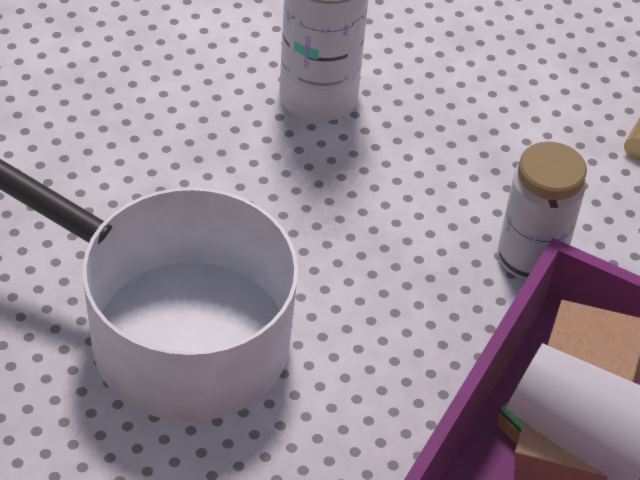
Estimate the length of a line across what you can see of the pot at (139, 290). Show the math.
Actual size: about 17.1 cm
Edges: (124, 400), (153, 193)
Size in pixels = sqrt((153 - 124)^2 + (400 - 193)^2) = 209 px
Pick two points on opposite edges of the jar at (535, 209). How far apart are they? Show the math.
Actual size: about 5.9 cm
Edges: (507, 202), (576, 219)
Size in pixels = sqrt((576 - 507)^2 + (219 - 202)^2) = 71 px
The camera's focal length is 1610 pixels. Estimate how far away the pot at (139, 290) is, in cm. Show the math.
Distance = focal length * actual size / size in pixels = 1610 * 17.1 / 209 = 131.7 cm
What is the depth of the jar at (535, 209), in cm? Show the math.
Distance = focal length * actual size / size in pixels = 1610 * 5.9 / 71 = 133.8 cm
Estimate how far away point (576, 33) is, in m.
1.614
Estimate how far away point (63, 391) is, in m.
1.303
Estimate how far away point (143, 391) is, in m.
1.270
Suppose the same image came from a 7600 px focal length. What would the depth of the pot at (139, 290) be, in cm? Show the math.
Distance = focal length * actual size / size in pixels = 7600 * 17.1 / 209 = 621.8 cm
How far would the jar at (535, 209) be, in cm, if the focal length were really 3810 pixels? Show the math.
Distance = focal length * actual size / size in pixels = 3810 * 5.9 / 71 = 316.6 cm
